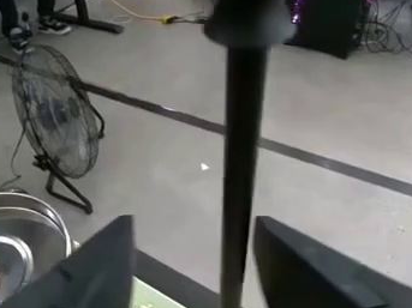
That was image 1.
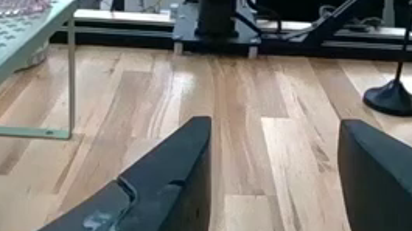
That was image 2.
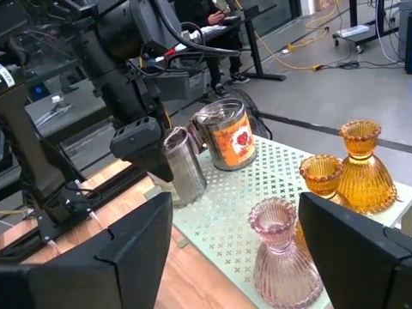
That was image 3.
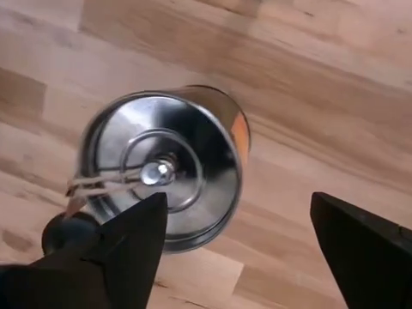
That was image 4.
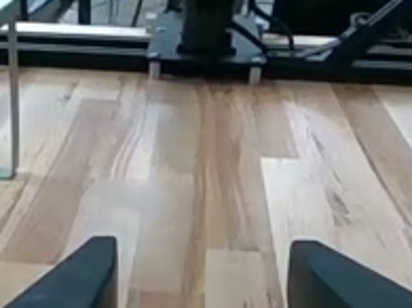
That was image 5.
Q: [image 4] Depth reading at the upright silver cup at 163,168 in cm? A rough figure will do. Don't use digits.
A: Twelve centimetres
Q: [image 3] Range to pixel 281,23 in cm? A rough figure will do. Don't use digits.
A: Four hundred seventy-one centimetres
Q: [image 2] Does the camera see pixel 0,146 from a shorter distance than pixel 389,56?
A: Yes
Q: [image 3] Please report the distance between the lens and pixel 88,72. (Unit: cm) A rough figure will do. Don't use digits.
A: Thirty-two centimetres
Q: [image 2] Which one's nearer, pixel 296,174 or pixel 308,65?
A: Pixel 296,174
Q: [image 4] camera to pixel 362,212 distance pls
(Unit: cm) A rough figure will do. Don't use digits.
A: Eight centimetres
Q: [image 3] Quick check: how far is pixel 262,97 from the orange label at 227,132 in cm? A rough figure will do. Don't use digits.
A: Two hundred sixty-three centimetres
